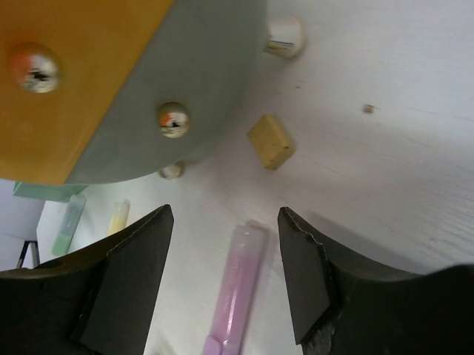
Does the hand's line of travel pass the small tan eraser at a distance of 0.044 m or less?
A: Yes
B: No
A: Yes
Find the distance between the small tan eraser and the camera.
A: 0.29 m
B: 0.18 m
B: 0.18 m
Which way should I jog the tool to line it up with the pink highlighter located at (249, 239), left or right?
A: right
B: left
A: right
